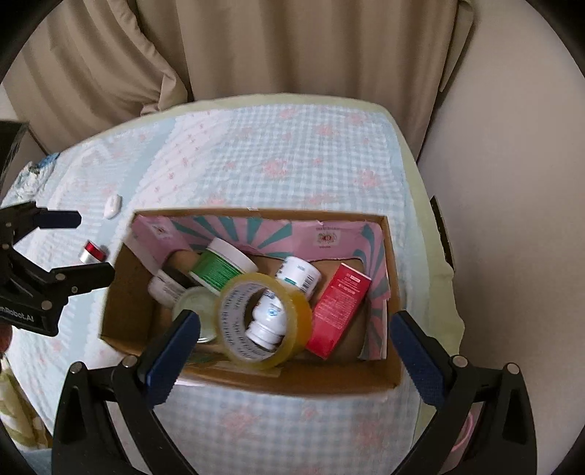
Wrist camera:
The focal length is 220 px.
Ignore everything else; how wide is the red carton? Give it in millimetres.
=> Around 44 mm across.
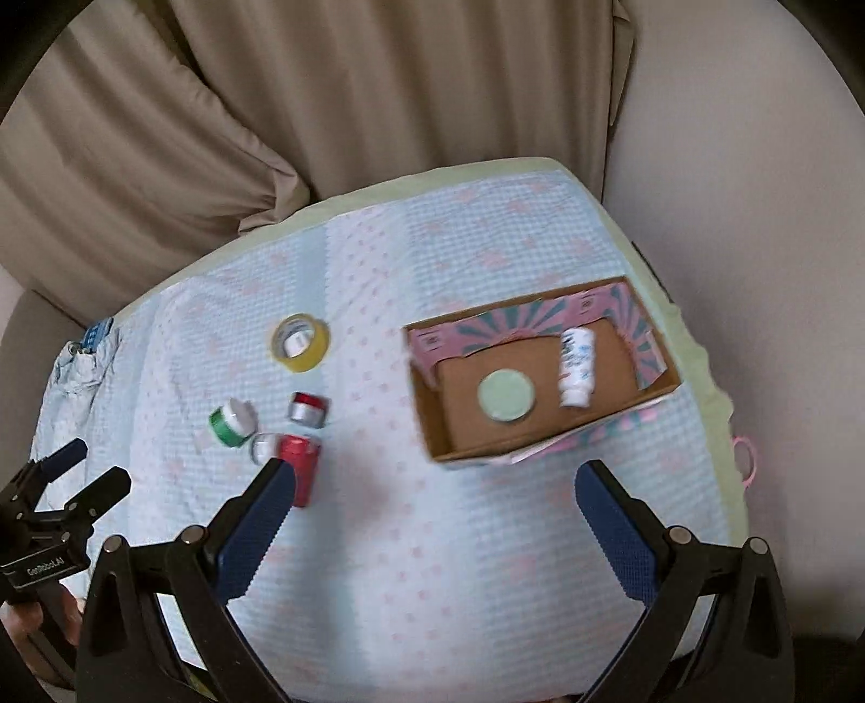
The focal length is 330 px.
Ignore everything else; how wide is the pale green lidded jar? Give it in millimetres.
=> Around 72 mm across.
